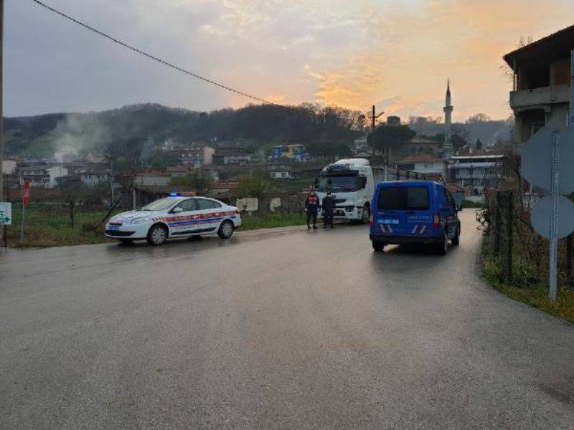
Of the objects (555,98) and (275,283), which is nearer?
(275,283)

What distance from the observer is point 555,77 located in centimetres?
3247

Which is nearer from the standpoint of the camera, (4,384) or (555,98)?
(4,384)

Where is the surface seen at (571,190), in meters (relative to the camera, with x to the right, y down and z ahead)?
(4.04, -0.35, 7.27)

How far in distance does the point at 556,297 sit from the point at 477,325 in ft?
6.88

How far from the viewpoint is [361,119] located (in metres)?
52.0

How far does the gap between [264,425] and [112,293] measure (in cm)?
534

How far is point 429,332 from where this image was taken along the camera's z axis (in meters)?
6.00

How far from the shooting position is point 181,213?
1639 centimetres

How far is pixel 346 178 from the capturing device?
25.0m

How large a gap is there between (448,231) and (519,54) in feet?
77.1

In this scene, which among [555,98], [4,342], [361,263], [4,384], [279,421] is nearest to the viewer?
[279,421]

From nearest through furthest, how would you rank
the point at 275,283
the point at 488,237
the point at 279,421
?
the point at 279,421 → the point at 275,283 → the point at 488,237

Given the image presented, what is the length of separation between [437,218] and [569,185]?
593 cm

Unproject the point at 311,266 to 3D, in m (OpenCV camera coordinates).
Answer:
(0.52, 1.13, 11.16)

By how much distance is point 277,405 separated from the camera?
3910 mm

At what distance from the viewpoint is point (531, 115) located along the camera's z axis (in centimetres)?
3512

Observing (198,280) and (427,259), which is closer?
(198,280)

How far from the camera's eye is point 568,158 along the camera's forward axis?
23.8ft

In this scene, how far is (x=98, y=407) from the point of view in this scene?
3887 mm

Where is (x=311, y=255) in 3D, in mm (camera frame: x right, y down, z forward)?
(636, 1042, 13164)

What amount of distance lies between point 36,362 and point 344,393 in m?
2.95

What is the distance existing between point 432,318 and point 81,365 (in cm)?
427
